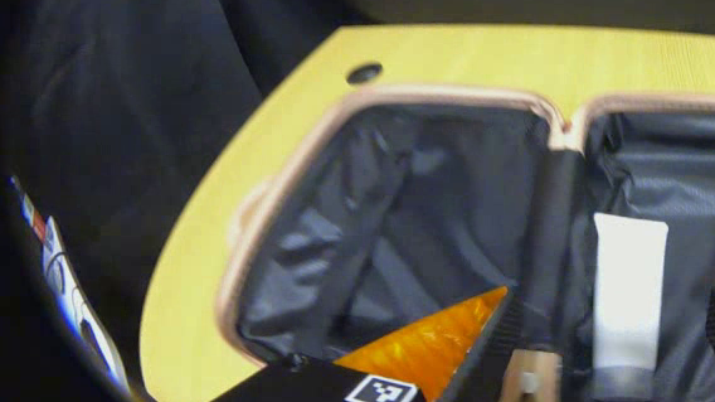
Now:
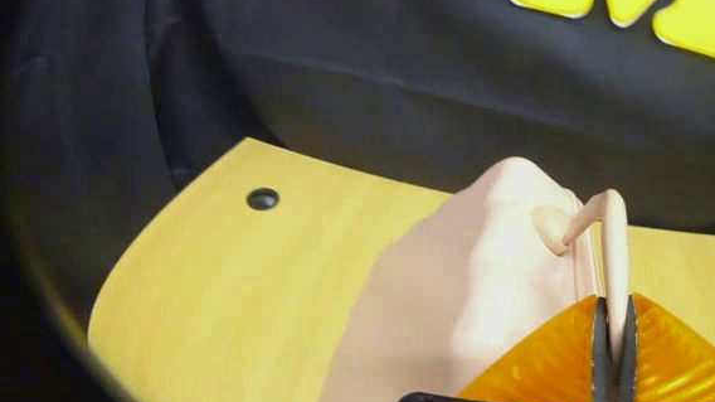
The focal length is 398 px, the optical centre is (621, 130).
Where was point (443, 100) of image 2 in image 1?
out of view
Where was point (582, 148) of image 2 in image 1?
out of view
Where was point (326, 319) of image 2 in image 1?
hidden
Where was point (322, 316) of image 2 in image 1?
hidden
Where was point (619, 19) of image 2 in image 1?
out of view
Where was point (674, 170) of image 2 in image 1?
out of view
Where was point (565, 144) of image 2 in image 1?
out of view
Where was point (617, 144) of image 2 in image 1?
out of view
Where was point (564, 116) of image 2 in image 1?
out of view
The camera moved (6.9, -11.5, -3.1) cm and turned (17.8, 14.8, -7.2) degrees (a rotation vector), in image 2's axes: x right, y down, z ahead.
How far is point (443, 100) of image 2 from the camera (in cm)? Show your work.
Match in image 1: out of view, so can't triangulate
Estimated depth ~ 51.4 cm
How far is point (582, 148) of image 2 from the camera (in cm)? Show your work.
Match in image 1: out of view, so can't triangulate
Estimated depth ~ 57.1 cm
